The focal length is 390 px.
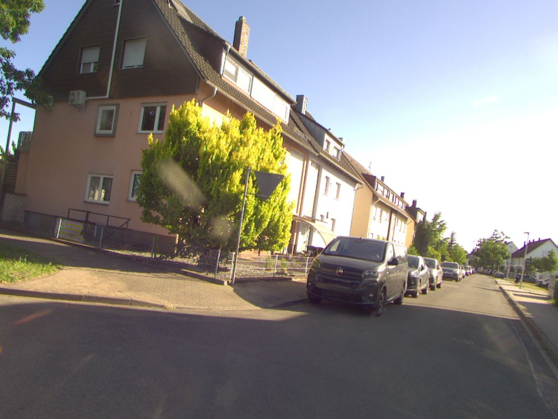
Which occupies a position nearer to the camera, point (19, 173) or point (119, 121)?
point (119, 121)

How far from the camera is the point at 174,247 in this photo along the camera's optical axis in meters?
12.4

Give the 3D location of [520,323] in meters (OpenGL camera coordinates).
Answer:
(7.86, -3.58, -12.89)

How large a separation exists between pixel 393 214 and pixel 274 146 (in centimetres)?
3891

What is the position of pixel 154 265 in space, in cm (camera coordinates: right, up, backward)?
(-363, -156, -1130)

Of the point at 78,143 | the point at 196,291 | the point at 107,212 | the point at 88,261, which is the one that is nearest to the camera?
the point at 196,291

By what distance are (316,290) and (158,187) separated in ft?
18.4

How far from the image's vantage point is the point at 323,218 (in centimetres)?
2868

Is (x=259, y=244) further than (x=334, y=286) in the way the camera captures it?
Yes

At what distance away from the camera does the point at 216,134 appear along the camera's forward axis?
11.2 metres

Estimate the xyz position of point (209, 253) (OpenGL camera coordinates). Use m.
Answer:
(-2.15, -1.31, -12.03)

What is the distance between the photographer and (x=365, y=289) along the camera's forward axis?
913cm

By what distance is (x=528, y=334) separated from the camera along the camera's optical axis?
1070cm

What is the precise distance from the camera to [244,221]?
10.7 meters

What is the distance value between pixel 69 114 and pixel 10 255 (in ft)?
39.8

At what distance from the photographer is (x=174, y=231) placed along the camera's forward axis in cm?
1287

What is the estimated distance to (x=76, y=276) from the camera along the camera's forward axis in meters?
8.31

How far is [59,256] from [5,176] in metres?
15.8

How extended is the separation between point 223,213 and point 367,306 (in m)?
4.37

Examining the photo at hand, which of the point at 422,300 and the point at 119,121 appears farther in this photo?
the point at 119,121

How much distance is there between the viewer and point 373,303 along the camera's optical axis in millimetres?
9179

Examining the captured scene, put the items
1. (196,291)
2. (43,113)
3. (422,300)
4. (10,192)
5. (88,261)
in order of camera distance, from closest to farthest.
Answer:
(196,291) < (88,261) < (422,300) < (43,113) < (10,192)

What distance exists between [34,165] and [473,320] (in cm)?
2125
